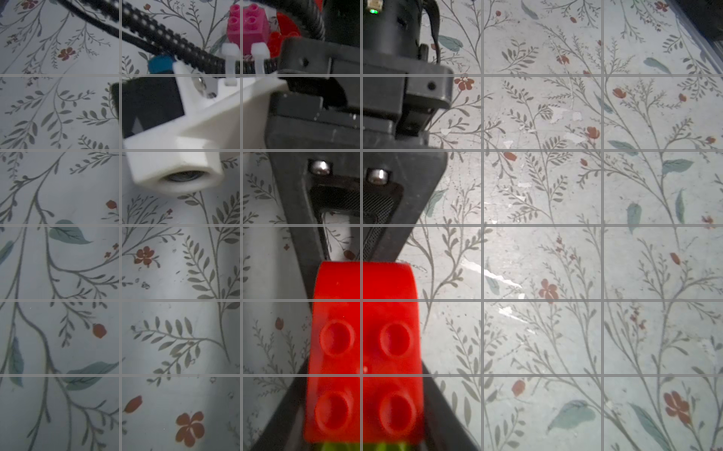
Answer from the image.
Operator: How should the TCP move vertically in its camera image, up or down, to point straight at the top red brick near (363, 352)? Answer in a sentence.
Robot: Go up to aim at the top red brick near (363, 352).
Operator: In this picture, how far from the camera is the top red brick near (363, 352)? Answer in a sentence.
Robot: It's about 71 millimeters away.
